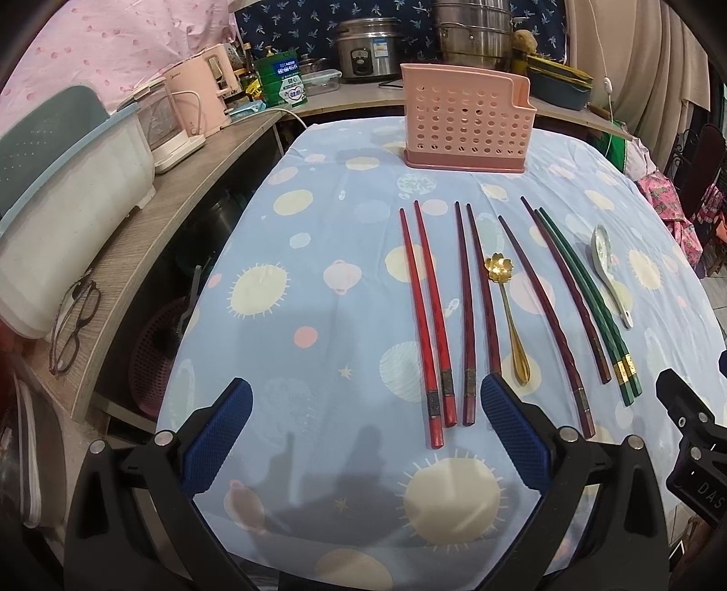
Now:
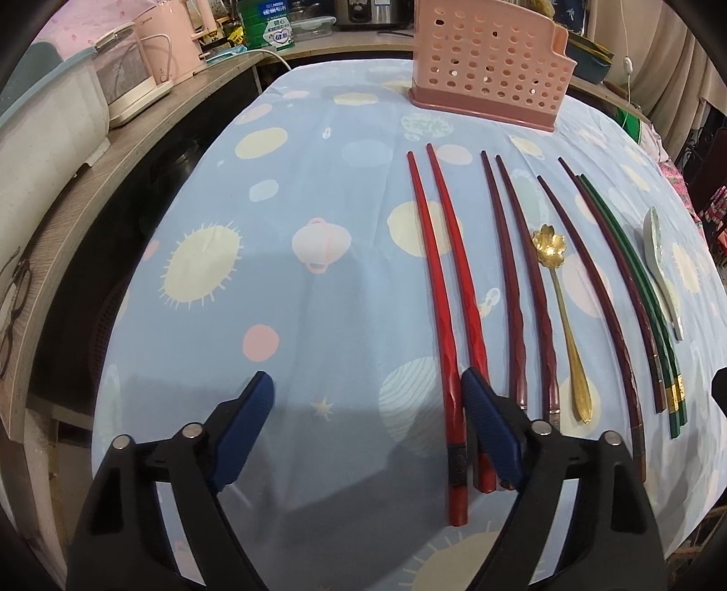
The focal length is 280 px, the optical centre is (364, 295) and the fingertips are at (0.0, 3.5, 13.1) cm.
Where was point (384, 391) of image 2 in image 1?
[383, 361]
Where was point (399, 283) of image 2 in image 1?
[392, 299]
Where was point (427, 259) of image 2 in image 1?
[411, 283]
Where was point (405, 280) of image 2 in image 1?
[396, 297]
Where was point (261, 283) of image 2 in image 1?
[304, 301]
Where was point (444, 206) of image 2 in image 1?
[423, 247]
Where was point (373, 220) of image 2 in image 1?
[376, 260]
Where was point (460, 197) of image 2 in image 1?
[436, 240]
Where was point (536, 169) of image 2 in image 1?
[498, 210]
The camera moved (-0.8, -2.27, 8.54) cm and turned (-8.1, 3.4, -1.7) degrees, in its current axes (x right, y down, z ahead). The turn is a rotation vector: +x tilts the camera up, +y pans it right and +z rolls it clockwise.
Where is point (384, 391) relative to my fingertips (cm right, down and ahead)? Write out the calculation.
In image 1: (383, 361)
Lens distortion: small
Corrected for the turn = (383, 361) rotated by (8.1, -3.4, 1.7) degrees = (365, 320)
Shift in y = 320 - 391 = -71 px
Pixels from centre = 320 - 295 = 25 px
Depth = (focal length * move down - pixels from centre * move ahead) / shift = (280 * (-2.27) - 25 * 8.54) / (-71) = (-635.6 - 213.5) / (-71) = -849.1 / (-71) = 12.0 cm
Right of the camera: about 0.9 cm
Down from the camera: about 4.3 cm
Offset = (right, down, depth) - fingertips = (0.9, 4.3, 12.0) - (0.0, 3.5, 13.1) = (0.9, 0.8, -1.1) cm
If I closed now, would that point be between the fingertips? yes
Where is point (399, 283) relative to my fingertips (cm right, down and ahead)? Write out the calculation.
In image 1: (392, 299)
Lens distortion: small
Corrected for the turn = (392, 299) rotated by (8.1, -3.4, 1.7) degrees = (376, 260)
Shift in x = 376 - 399 = -23 px
Pixels from centre = 376 - 364 = 12 px
Depth = (focal length * move right - pixels from centre * move ahead) / shift = (280 * (-0.8) - 12 * 8.54) / (-23) = (-224 - 102.48) / (-23) = -326.48 / (-23) = 14.2 cm
Right of the camera = (x - centre x) * depth / focal length = (399 - 364) * 14.2 / 280 = 1.8 cm
Down from the camera = (y - centre y) * depth / focal length = (283 - 295) * 14.2 / 280 = -0.6 cm
Offset = (right, down, depth) - fingertips = (1.8, -0.6, 14.2) - (0.0, 3.5, 13.1) = (1.8, -4.1, 1.1) cm
If I closed now, would that point be between the fingertips? no
